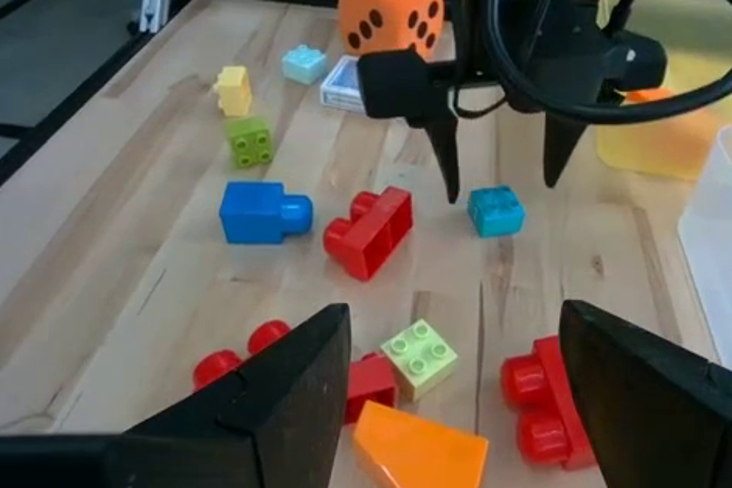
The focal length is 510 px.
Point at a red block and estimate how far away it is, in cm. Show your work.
Position in the image: (367, 229)
Endpoints: (339, 263), (406, 191)
Size in the image = sqrt((406 - 339)**2 + (263 - 191)**2) = 98 px
True size ~ 6.8 cm
Depth = focal length * true size / size in the image = 510 * 6.8 / 98 = 35.4 cm
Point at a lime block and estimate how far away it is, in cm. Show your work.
Position in the image: (418, 355)
Endpoints: (403, 331), (437, 381)
Size in the image = sqrt((437 - 403)**2 + (381 - 331)**2) = 60 px
True size ~ 3.4 cm
Depth = focal length * true size / size in the image = 510 * 3.4 / 60 = 28.9 cm
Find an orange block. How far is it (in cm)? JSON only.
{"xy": [421, 459], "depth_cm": 23.2}
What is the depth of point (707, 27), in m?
0.568
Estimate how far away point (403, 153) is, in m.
0.436
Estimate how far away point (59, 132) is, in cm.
42.3
